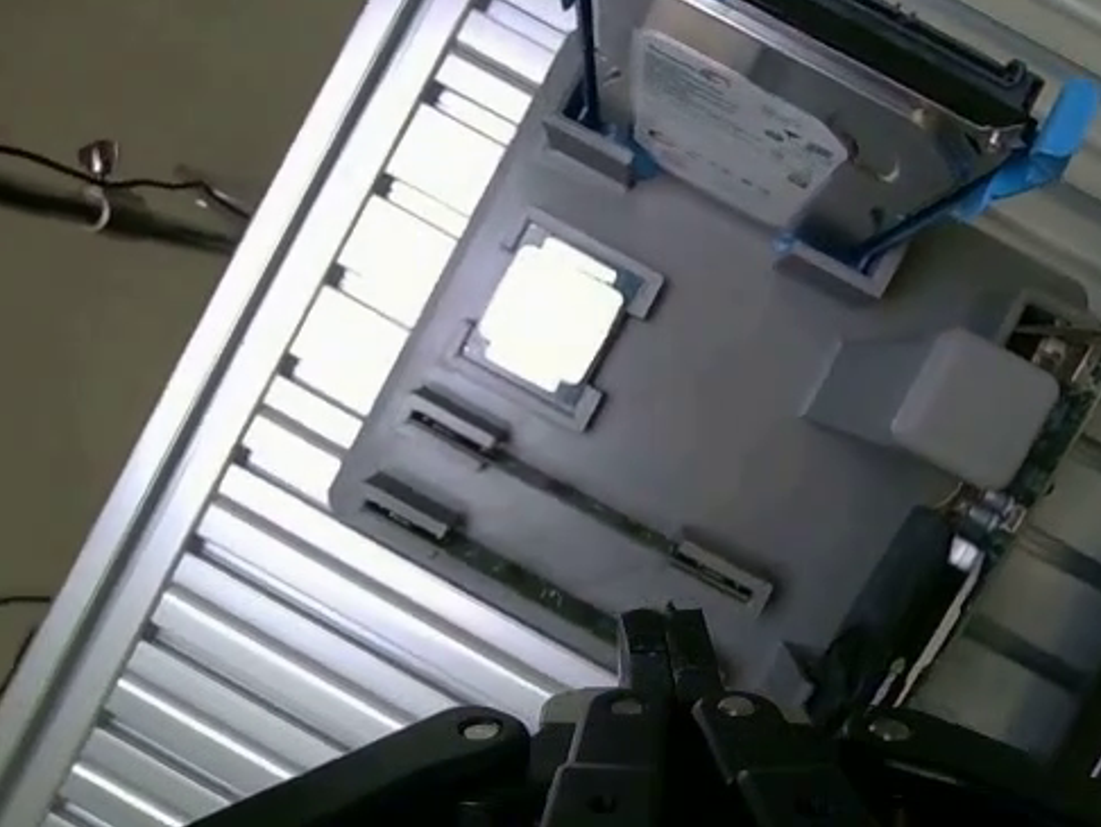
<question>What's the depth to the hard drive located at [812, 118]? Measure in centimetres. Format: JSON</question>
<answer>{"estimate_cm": 20.7}</answer>
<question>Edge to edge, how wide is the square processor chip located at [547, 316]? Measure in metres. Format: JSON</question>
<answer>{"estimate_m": 0.043}</answer>
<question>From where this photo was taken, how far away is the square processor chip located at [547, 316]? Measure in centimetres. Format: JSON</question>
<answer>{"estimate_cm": 31.7}</answer>
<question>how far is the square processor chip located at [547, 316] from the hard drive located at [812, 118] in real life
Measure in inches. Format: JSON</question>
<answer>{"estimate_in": 5.3}</answer>
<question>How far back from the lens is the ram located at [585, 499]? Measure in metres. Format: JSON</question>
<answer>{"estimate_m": 0.329}</answer>
